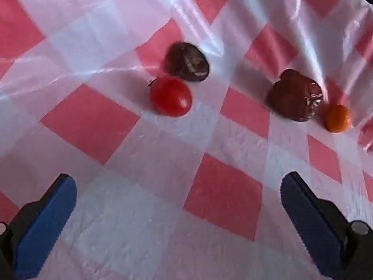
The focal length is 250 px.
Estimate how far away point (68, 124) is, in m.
0.162
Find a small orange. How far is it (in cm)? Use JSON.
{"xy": [337, 118], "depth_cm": 28.8}
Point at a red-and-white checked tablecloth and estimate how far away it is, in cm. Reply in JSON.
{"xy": [107, 123], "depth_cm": 17.6}
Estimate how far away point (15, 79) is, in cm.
15.2
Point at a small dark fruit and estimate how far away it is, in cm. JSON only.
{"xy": [186, 61], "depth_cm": 23.9}
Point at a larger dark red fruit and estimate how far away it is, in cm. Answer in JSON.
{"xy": [294, 95], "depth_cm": 25.7}
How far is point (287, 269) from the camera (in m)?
0.137
